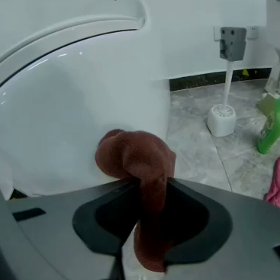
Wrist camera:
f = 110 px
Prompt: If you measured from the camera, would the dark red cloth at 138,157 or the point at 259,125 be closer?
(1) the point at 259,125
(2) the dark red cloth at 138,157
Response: (2) the dark red cloth at 138,157

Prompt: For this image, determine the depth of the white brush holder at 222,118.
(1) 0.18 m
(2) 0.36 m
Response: (2) 0.36 m

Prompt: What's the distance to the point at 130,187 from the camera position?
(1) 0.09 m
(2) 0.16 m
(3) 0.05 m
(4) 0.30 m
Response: (1) 0.09 m

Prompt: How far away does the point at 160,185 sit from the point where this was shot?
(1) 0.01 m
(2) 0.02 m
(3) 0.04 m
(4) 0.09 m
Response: (4) 0.09 m

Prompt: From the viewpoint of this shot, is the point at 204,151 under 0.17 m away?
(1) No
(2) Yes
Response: (1) No

